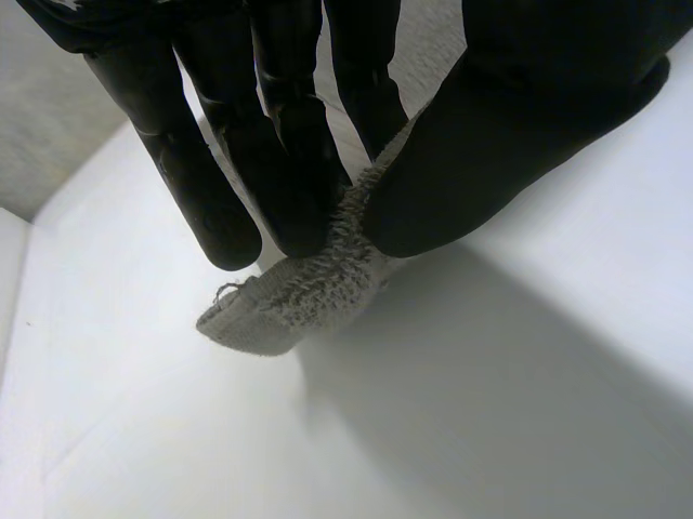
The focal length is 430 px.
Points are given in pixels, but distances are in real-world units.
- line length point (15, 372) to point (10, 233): 0.309 metres
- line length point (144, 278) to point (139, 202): 0.130 metres
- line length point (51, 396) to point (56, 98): 0.485 metres
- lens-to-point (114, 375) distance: 0.274 metres
